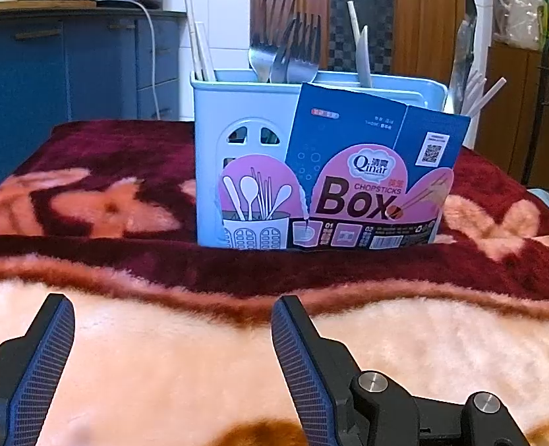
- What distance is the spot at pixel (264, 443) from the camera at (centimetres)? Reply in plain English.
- About 14.2cm.
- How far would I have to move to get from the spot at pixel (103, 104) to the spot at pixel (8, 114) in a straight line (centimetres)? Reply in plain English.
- They're about 38.3cm apart.
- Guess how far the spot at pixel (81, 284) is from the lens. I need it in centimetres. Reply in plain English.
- It's 20.9cm away.
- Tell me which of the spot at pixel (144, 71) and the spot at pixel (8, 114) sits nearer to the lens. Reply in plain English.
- The spot at pixel (8, 114), it seems.
